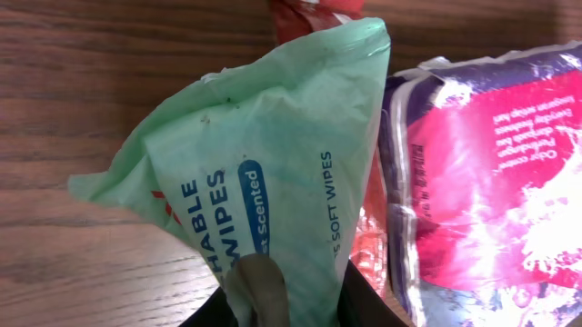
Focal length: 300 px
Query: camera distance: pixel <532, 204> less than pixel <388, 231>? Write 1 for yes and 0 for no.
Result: 1
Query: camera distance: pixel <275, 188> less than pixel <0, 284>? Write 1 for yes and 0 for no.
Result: 1
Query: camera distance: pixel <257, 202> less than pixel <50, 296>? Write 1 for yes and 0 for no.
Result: 1
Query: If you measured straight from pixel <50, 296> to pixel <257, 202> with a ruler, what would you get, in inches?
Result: 4.4
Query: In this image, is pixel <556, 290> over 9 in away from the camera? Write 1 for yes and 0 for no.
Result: 0
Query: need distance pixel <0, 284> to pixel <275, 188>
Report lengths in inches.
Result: 4.8
